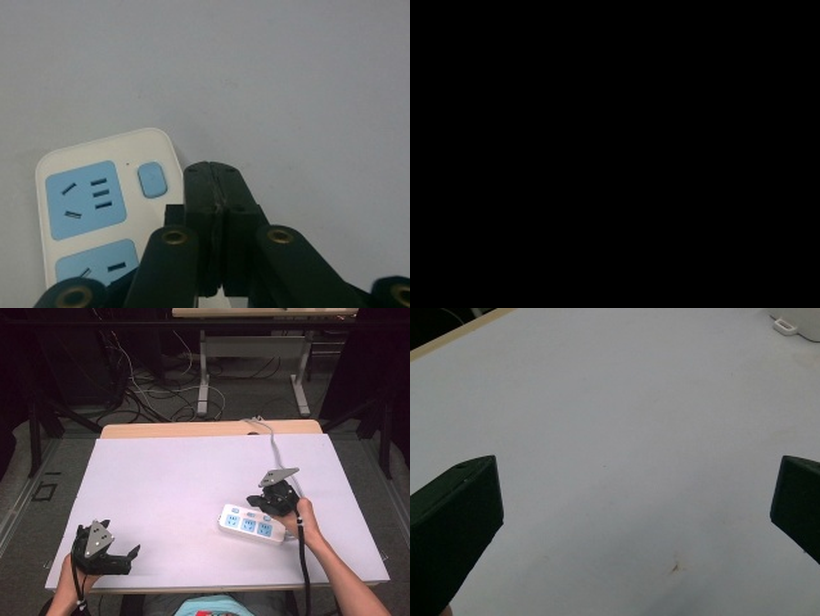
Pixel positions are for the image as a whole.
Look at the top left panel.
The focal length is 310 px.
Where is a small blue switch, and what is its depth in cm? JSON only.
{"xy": [152, 176], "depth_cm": 14.7}
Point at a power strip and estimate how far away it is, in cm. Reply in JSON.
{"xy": [87, 206], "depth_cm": 14.2}
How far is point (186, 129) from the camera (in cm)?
19.7
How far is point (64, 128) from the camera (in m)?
0.198
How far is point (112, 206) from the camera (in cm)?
14.2
